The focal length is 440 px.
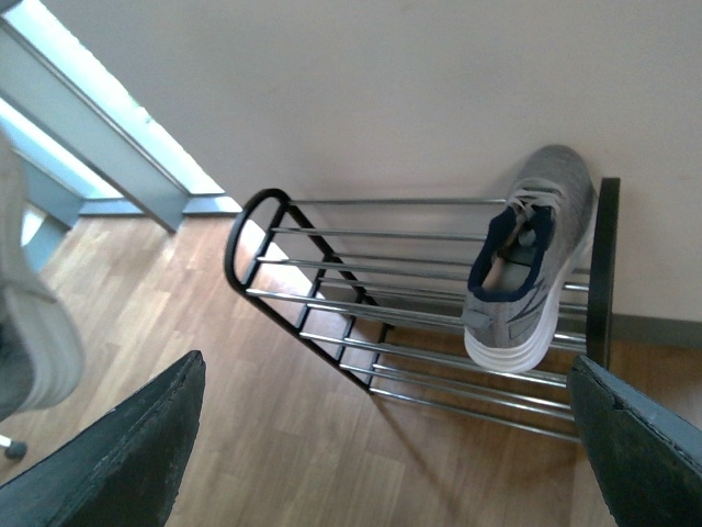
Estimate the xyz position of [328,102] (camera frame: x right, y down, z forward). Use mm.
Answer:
(-28, -203, 534)

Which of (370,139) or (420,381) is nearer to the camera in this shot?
(370,139)

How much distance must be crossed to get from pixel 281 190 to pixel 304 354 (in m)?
0.595

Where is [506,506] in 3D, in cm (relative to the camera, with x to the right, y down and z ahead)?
(28.4, 43.6, 79.4)

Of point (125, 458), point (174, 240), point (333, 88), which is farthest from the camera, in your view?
point (174, 240)

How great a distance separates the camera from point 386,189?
0.642 metres

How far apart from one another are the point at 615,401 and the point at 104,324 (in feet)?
5.848

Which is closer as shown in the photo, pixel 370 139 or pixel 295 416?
pixel 370 139

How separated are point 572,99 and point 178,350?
126.8 centimetres

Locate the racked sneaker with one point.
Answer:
[529,259]

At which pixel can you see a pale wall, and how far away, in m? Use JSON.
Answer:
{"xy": [362, 88], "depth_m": 0.498}

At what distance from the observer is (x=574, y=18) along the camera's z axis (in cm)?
36.1

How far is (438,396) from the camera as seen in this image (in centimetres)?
95.1

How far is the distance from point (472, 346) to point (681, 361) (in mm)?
582

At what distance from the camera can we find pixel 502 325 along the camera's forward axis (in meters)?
0.374

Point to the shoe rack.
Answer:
(249, 215)

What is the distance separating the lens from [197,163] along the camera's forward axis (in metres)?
0.763

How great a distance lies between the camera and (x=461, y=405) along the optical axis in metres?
0.921

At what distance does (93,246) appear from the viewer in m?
1.930

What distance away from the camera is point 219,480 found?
105.6cm
